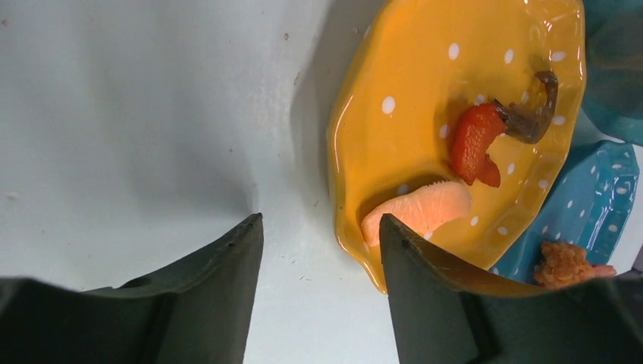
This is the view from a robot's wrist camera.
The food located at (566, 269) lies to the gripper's right.
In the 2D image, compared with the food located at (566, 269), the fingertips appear higher.
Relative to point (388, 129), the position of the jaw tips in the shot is lower.
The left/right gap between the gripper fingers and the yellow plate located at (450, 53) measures 6.7 cm to the right.
